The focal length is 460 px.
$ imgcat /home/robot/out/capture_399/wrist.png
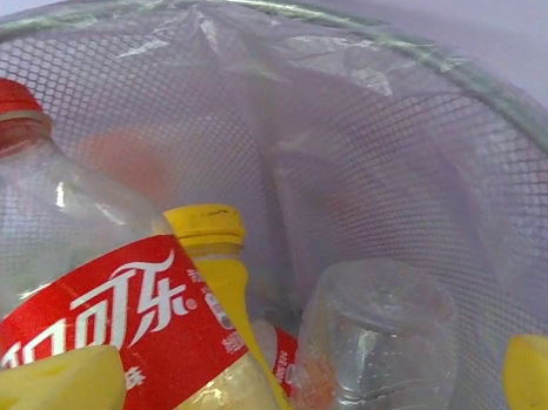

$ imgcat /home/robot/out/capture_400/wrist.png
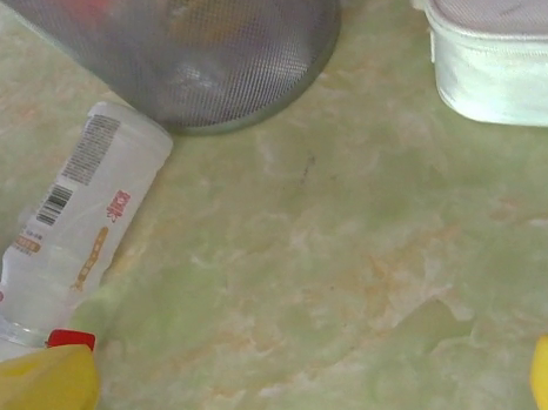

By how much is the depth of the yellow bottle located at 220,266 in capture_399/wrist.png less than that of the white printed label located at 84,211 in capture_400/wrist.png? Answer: 12 centimeters.
